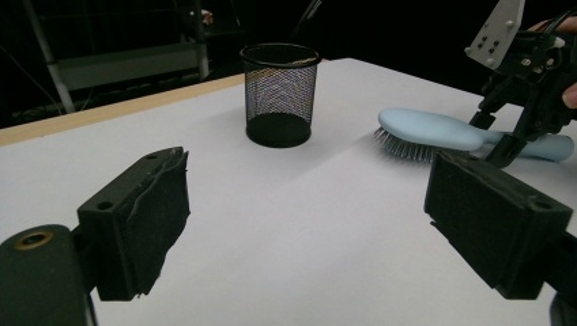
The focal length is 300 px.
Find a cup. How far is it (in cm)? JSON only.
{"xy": [270, 116], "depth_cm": 32.7}
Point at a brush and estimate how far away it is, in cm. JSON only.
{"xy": [415, 132], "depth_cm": 32.5}
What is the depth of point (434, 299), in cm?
20.0
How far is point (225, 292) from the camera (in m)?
0.198
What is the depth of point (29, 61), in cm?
151.8
